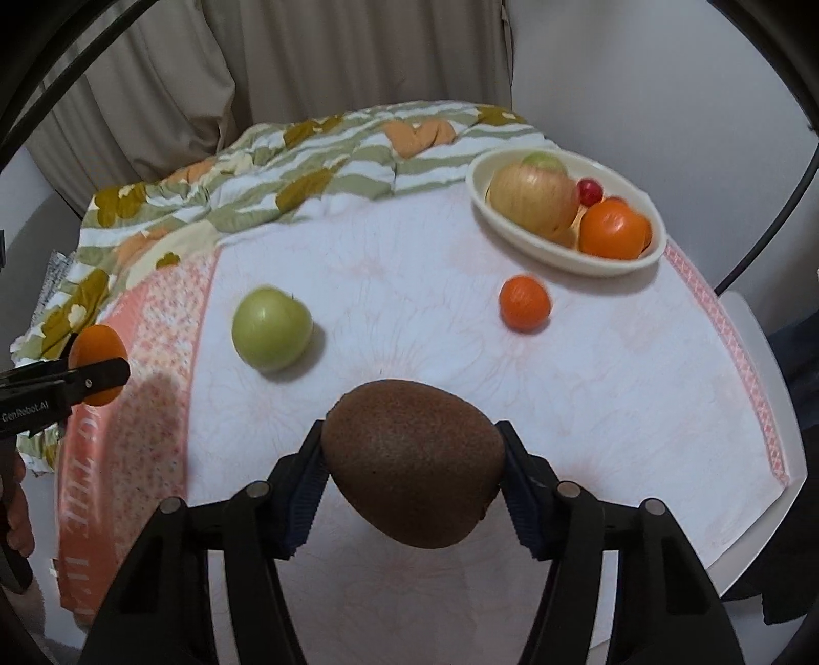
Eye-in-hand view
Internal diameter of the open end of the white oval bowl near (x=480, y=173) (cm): 19
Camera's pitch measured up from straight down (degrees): 33
